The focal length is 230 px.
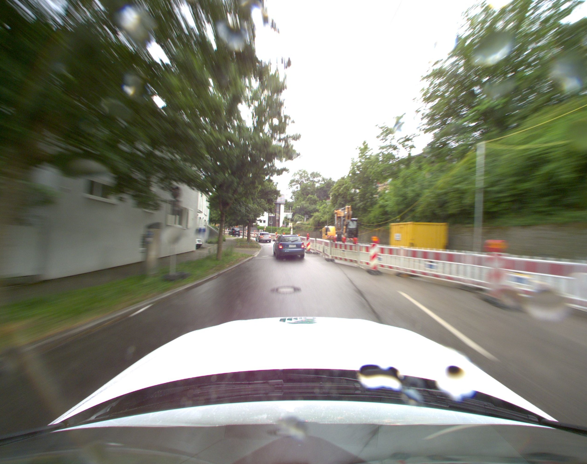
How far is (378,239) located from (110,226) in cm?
2138

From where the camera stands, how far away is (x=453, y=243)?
13191 mm

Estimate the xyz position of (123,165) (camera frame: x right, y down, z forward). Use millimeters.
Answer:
(-3382, -1306, 4507)

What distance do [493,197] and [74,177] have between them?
613 inches

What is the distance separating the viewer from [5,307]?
343 cm

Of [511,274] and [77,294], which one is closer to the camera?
[77,294]

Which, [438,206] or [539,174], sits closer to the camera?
[539,174]

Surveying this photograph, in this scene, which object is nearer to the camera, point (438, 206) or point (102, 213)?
point (102, 213)

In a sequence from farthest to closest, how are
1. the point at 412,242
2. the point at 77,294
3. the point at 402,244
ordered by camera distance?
the point at 402,244
the point at 412,242
the point at 77,294

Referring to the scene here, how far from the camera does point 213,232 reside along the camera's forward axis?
28.8 m

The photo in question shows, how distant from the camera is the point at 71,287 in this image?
5.20 m

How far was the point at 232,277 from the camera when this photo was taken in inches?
311

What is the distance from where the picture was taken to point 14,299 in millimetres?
4899

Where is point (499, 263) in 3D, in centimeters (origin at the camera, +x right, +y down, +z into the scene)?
(487, 73, 529)

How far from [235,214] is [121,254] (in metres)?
5.88

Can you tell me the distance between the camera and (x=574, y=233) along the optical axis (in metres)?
7.37

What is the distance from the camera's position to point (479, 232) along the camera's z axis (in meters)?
10.7

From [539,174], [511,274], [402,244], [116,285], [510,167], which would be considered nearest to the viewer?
[116,285]

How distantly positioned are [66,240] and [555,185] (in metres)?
16.6

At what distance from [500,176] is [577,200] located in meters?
2.84

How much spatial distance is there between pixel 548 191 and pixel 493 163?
3100 millimetres

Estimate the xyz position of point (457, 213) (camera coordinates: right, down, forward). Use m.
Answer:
(9.85, -1.10, 13.42)

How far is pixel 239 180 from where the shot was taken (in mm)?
9554
